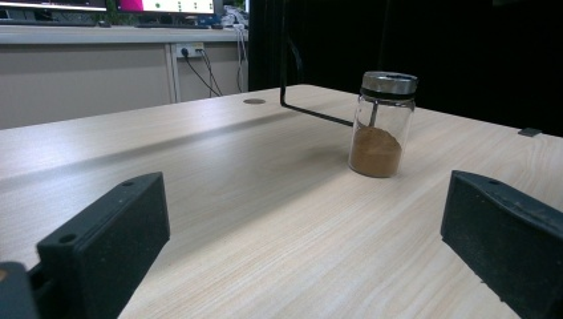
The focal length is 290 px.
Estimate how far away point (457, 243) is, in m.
0.088
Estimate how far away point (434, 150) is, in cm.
39.9
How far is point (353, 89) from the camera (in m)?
1.337
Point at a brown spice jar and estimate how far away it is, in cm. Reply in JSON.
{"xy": [376, 150], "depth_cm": 31.0}
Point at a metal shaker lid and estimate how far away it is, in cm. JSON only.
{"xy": [381, 83], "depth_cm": 28.1}
